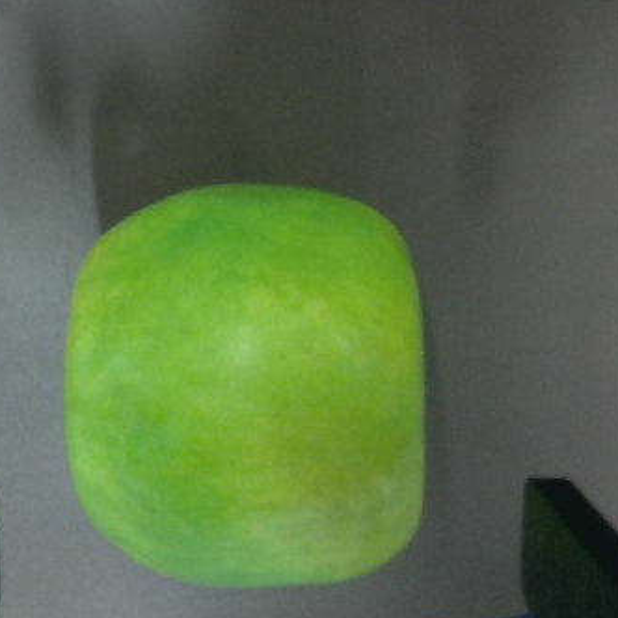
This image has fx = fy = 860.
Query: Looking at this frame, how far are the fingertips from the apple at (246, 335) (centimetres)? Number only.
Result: 3.4
